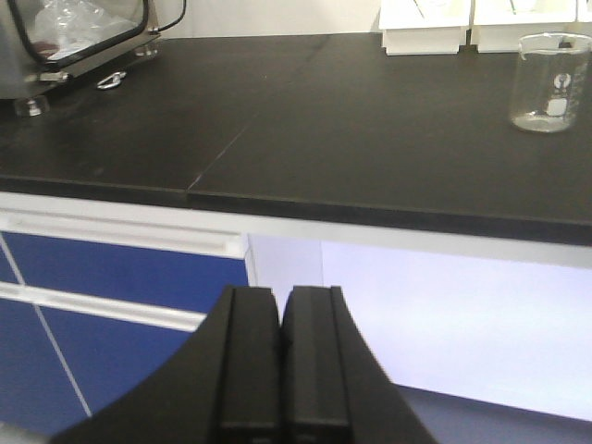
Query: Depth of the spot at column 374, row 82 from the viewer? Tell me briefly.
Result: It's roughly 747mm from the lens.
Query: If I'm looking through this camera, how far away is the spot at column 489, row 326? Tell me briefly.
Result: Looks like 1026mm.
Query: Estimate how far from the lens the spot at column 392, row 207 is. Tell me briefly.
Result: About 428mm from the camera.
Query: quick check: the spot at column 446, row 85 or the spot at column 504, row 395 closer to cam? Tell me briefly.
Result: the spot at column 446, row 85
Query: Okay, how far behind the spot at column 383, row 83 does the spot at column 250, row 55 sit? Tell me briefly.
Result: The spot at column 250, row 55 sits 280mm further back.
